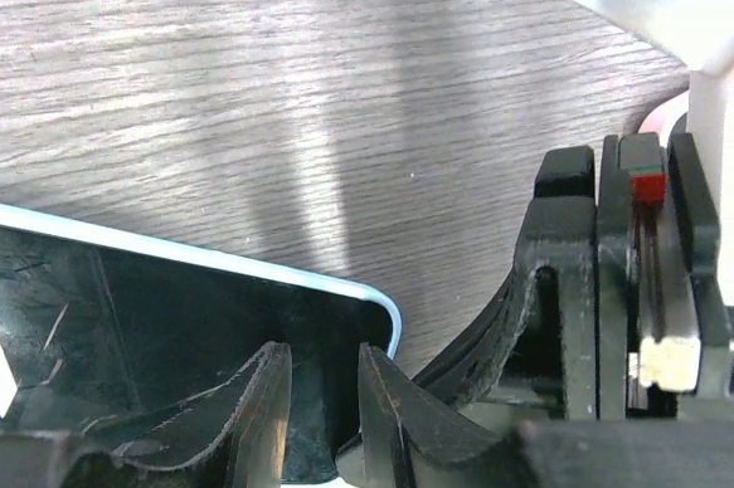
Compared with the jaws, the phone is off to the left.
